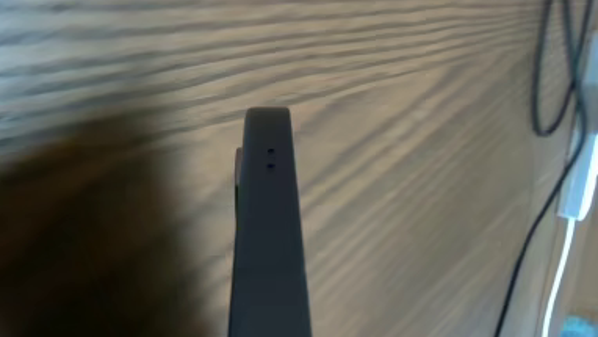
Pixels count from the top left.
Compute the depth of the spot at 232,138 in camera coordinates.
13.1 centimeters
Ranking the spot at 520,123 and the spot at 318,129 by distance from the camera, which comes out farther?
The spot at 520,123
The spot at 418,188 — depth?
23.7 centimeters
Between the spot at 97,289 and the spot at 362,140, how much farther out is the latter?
7.9 centimeters
